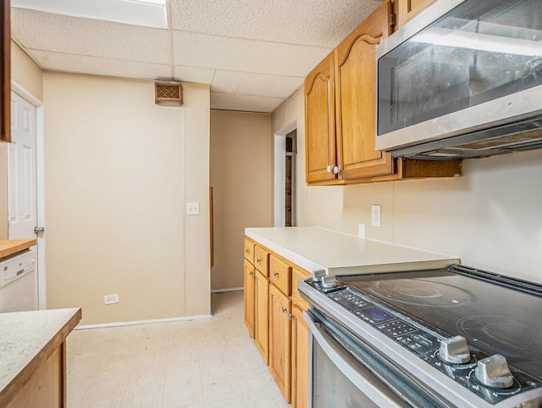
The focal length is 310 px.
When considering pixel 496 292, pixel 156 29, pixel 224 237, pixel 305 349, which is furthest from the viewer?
pixel 224 237

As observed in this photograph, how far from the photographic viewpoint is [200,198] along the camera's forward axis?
10.0 ft

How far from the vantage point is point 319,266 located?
129cm

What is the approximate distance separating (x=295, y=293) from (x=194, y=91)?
2.27m

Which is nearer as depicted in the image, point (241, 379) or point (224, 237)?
point (241, 379)

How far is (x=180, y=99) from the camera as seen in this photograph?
289 cm

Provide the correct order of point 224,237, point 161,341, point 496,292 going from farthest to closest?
point 224,237 > point 161,341 > point 496,292

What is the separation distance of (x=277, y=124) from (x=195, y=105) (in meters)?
1.09

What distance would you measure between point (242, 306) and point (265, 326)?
1.40 metres

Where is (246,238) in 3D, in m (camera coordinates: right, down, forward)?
(-0.20, 0.29, 2.60)

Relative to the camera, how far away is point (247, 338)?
2.62m

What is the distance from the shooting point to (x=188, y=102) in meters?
3.00

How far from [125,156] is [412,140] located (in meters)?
2.60

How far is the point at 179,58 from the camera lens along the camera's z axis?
2426 mm

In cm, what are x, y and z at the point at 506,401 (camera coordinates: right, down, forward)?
(36, 30, 48)

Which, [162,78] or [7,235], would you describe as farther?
[162,78]

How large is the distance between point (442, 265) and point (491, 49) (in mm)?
869

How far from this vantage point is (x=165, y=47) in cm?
225

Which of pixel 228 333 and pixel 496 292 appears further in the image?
pixel 228 333

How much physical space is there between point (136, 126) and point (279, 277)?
6.76 feet

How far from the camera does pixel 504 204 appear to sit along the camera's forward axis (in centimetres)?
115

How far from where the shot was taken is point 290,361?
5.39ft

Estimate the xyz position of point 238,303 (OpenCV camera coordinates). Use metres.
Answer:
(-0.36, 1.11, 3.51)
